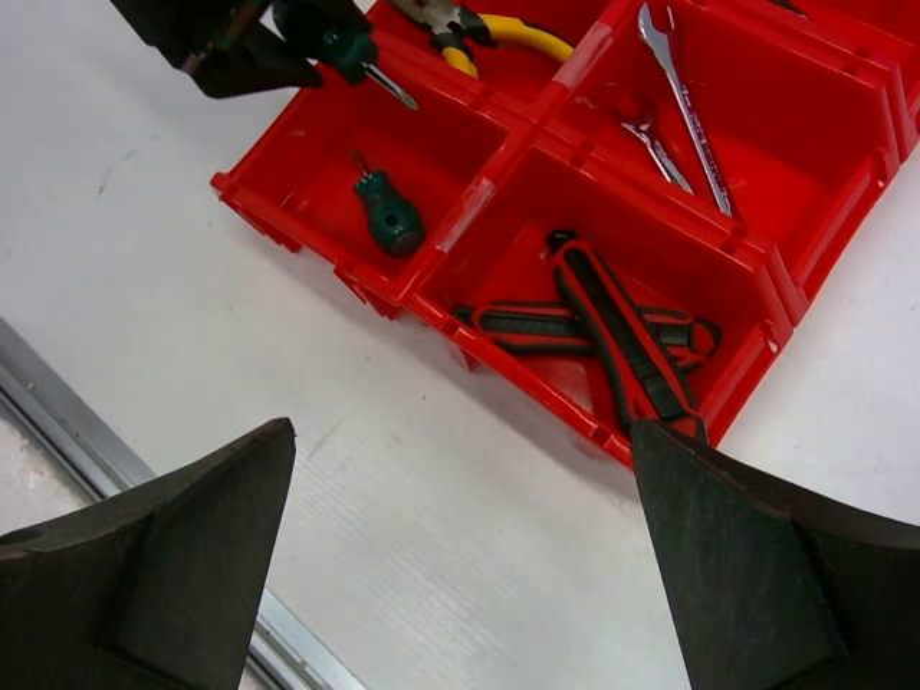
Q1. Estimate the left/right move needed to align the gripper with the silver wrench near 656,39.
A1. Around 11.0 centimeters right.

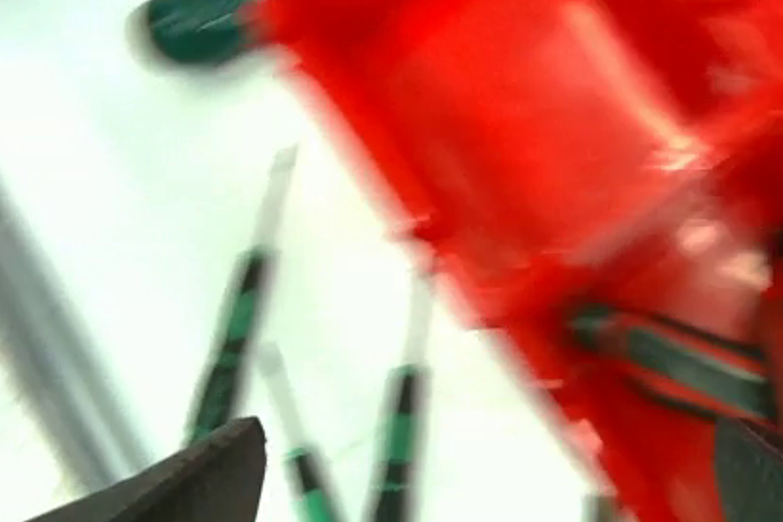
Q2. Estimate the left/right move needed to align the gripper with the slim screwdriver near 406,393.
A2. Around 3.4 centimeters left.

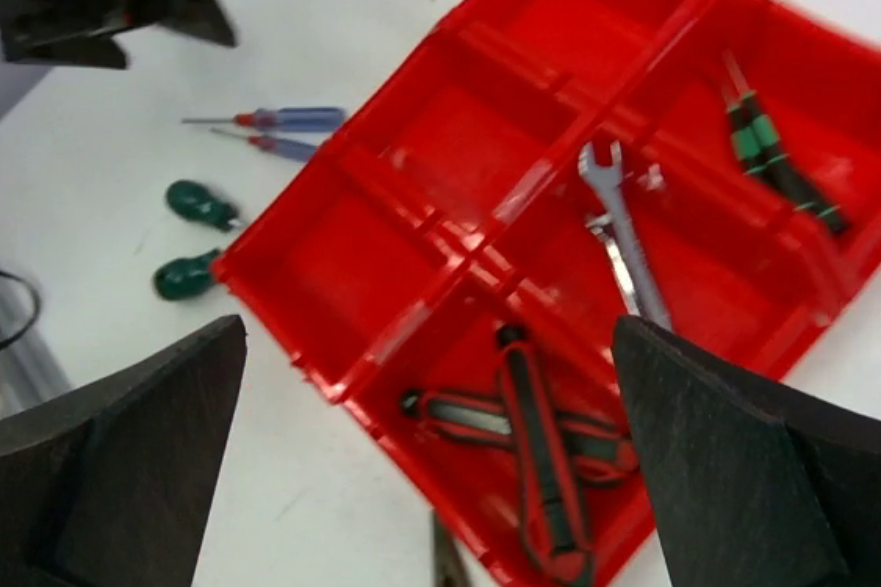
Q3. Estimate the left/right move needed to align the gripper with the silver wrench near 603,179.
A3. Around 10.5 centimeters right.

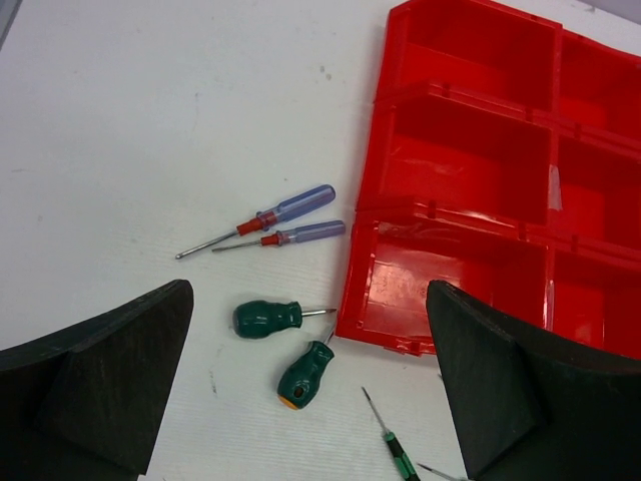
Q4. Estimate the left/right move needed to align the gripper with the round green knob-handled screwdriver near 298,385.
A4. Around 1.5 centimeters left.

